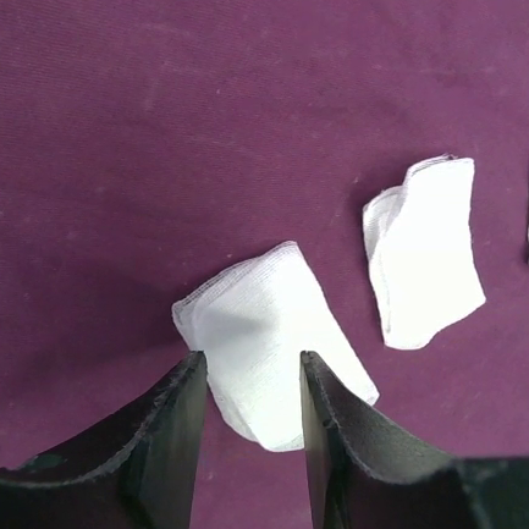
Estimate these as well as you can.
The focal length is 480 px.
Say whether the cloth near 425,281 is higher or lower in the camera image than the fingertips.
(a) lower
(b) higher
b
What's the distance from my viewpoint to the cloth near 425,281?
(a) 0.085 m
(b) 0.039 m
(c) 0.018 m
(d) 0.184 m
d
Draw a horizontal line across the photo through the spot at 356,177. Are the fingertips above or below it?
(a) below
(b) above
a
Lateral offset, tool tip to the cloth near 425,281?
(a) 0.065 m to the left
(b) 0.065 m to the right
b
